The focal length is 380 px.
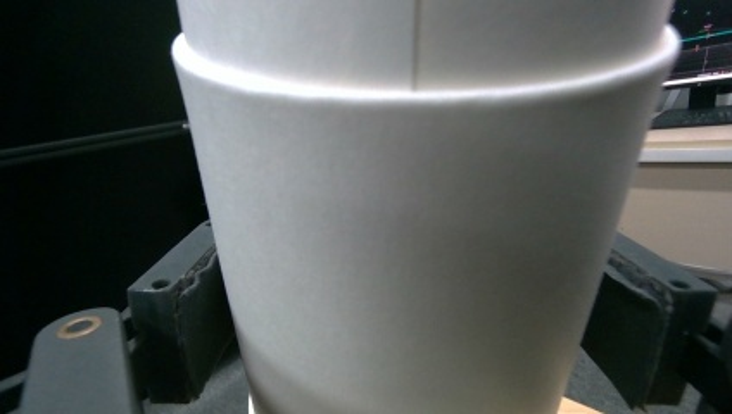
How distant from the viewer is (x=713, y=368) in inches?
2.49

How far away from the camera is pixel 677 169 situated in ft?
3.863

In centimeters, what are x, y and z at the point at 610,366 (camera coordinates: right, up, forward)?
(5.1, -3.3, 7.7)

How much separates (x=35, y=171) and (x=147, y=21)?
50.6cm

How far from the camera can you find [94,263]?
1077mm

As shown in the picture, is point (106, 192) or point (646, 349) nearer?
point (646, 349)

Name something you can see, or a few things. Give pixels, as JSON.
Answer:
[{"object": "cup wall", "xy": [413, 214]}]

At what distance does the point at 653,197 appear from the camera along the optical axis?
4.103ft

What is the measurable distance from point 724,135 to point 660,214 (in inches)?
11.50

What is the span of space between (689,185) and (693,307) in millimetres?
1465

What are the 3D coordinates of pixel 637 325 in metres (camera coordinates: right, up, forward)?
(0.051, -0.022, 0.070)

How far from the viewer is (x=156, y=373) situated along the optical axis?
0.069 meters

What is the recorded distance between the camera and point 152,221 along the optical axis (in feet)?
3.841

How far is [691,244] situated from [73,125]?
6.217 ft

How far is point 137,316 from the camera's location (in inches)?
2.55

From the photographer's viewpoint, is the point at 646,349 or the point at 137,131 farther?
the point at 137,131

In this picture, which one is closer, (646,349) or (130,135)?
(646,349)

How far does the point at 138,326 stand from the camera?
6.5 centimetres
